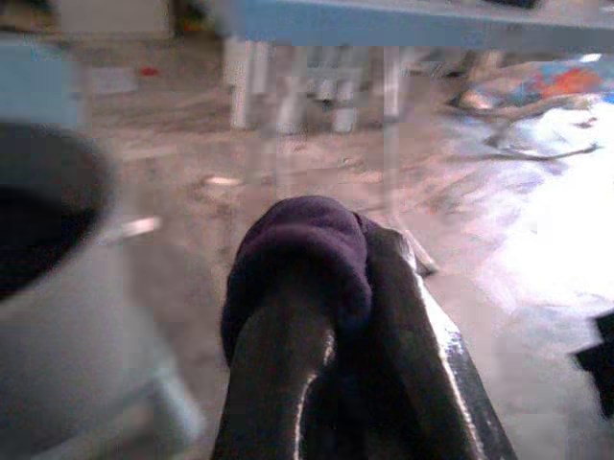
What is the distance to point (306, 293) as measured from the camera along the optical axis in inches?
2.39

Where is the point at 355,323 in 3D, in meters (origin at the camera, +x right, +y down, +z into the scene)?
(0.007, 0.015, 0.062)

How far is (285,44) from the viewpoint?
48.8 cm

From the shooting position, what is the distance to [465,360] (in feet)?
0.191

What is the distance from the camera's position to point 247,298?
2.80 inches

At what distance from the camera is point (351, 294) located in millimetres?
62

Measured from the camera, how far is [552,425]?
0.907 m

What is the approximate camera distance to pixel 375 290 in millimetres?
65

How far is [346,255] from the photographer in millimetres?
65

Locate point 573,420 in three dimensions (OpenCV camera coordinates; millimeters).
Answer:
(639, 464, 928)

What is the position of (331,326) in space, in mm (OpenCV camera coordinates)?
(3, 15, 59)

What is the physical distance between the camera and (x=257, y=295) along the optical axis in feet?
0.229
